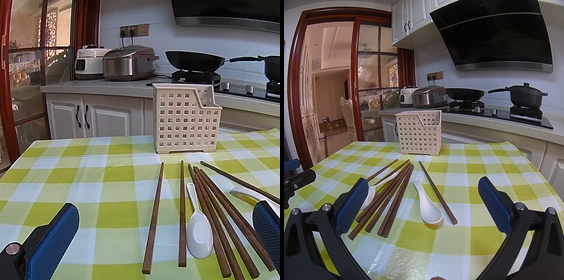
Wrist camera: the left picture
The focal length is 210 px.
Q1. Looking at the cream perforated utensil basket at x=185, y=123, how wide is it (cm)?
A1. About 14.8 cm

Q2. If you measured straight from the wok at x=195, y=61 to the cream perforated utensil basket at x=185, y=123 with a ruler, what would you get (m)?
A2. About 0.578 m

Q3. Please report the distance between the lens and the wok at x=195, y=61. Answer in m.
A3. About 0.896 m

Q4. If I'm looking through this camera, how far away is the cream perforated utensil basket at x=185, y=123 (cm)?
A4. About 44.2 cm

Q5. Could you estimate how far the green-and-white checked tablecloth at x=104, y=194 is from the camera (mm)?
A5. About 315 mm

